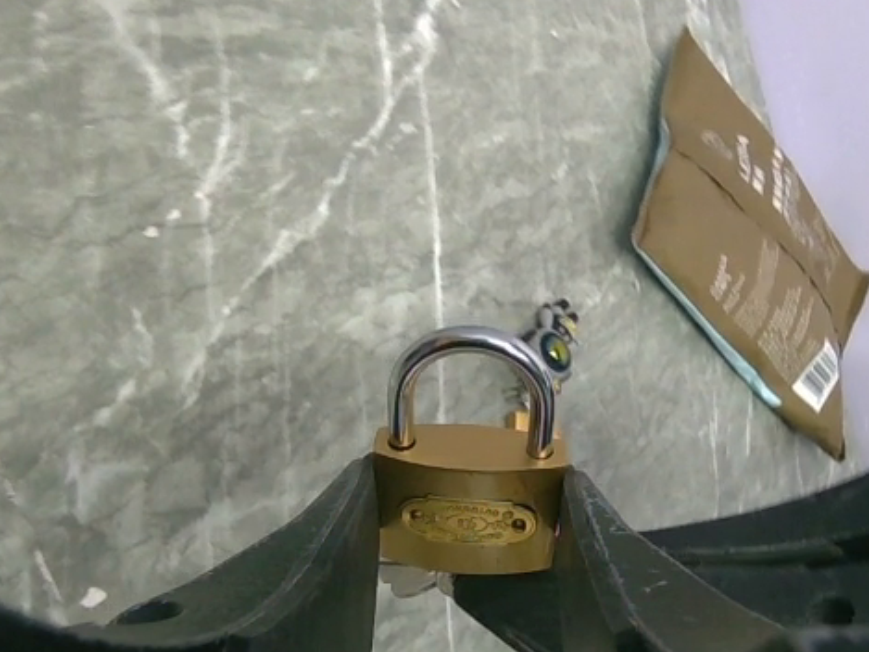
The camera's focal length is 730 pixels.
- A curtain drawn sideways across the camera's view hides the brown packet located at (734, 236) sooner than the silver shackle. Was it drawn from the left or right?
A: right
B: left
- A
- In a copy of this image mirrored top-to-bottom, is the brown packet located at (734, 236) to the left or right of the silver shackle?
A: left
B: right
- B
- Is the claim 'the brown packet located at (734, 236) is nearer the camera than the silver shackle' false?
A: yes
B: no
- A
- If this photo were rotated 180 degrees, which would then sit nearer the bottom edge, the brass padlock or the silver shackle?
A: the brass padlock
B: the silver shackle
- B
